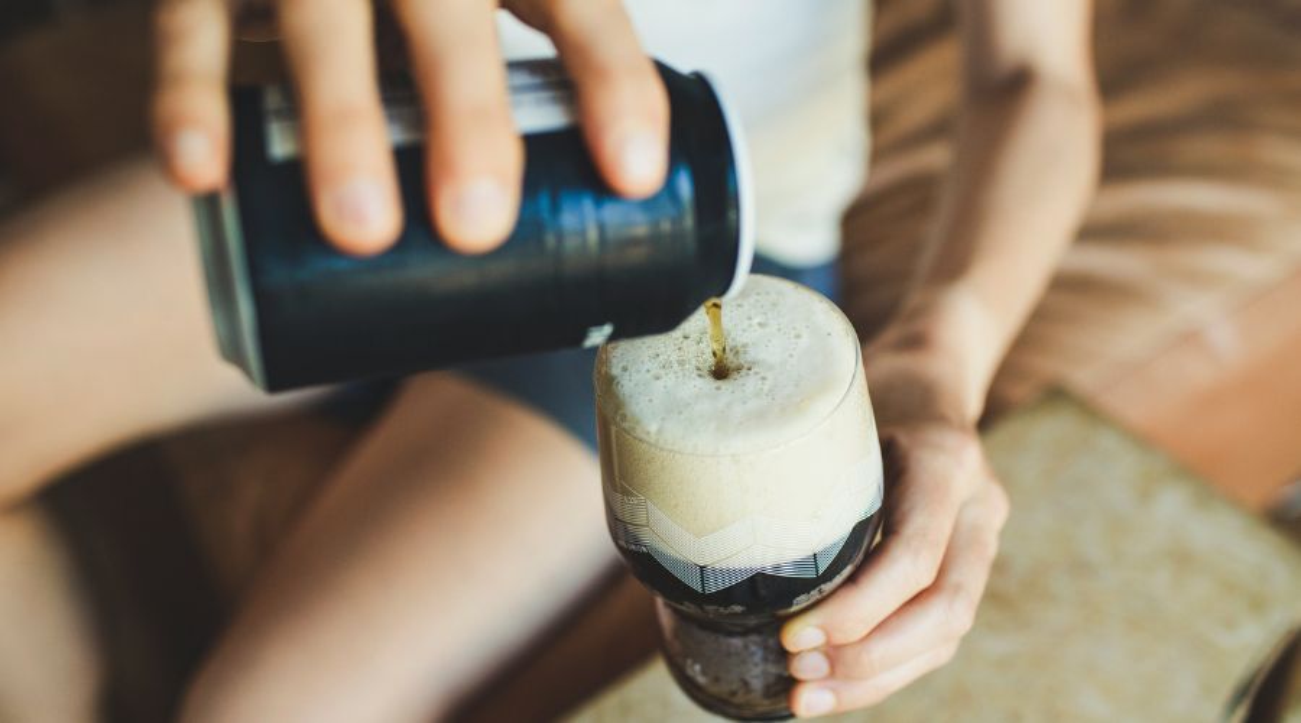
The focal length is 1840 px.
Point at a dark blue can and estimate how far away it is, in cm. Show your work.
Pixel: (460, 295)
Edge pixels: (208, 278), (746, 208)
Size in pixels = √((746 − 208)² + (278 − 208)²) = 543 px
Actual size ≈ 11.8 cm
Depth = focal length × actual size ÷ size in pixels = 1840 × 11.8 ÷ 543 = 40.0 cm
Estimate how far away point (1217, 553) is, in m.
0.57
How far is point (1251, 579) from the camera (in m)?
0.56
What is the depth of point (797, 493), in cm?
44.1
